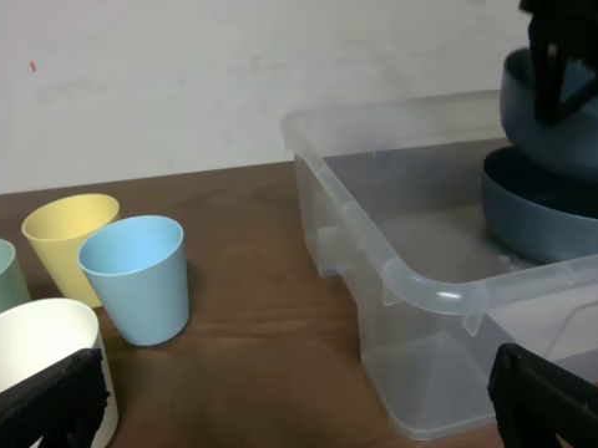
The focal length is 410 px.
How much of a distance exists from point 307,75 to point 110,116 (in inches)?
10.80

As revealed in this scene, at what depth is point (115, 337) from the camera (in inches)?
12.93

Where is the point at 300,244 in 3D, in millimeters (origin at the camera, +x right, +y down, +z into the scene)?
(2, 22, 435)

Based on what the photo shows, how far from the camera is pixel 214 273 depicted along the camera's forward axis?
0.40 meters

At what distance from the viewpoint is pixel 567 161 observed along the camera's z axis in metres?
0.30

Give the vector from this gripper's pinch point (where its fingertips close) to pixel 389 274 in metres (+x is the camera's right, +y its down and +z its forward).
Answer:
(0.043, -0.012, 0.084)

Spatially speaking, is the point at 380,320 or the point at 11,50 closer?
the point at 380,320

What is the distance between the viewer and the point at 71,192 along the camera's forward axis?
56.1 centimetres

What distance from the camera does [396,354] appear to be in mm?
217

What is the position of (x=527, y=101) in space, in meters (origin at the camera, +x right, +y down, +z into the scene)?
(0.167, -0.090, 0.299)

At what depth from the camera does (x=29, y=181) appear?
563 millimetres

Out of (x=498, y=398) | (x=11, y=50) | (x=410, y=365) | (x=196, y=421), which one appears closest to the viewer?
(x=498, y=398)

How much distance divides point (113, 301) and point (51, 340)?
0.149 ft

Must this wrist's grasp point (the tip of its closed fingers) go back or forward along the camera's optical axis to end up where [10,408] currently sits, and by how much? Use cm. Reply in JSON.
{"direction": "back", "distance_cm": 2.8}

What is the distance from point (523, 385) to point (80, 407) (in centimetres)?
9.2

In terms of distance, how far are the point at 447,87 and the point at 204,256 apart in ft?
1.45

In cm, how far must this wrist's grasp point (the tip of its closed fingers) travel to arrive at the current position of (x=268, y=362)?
22.1

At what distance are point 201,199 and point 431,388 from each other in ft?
1.28

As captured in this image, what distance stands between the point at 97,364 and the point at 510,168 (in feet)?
1.32

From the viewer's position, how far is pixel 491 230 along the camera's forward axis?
0.43 metres

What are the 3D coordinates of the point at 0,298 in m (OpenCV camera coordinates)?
(-0.209, 0.052, 0.275)

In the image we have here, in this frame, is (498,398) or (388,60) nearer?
(498,398)

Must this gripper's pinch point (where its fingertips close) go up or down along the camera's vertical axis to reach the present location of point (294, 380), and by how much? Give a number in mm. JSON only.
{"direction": "down", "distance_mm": 78}

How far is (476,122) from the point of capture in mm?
424

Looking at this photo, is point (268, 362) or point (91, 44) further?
point (91, 44)

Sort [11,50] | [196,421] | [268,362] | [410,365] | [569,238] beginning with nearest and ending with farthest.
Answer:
[410,365], [196,421], [268,362], [569,238], [11,50]

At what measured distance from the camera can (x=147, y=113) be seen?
1.793 ft
